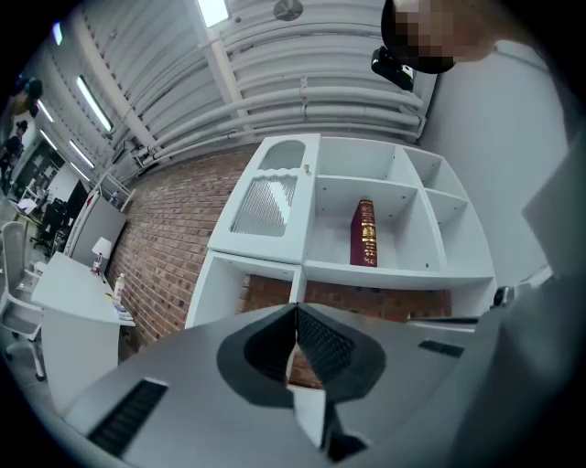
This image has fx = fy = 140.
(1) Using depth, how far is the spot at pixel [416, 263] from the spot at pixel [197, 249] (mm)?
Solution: 1117 mm
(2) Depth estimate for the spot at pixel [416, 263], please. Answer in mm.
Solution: 380 mm
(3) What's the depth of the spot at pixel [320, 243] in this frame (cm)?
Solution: 60.2 cm
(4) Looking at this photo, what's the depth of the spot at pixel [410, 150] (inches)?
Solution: 19.5 in
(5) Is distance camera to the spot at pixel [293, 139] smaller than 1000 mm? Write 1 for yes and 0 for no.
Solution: 1
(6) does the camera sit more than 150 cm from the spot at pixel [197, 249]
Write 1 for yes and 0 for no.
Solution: 0
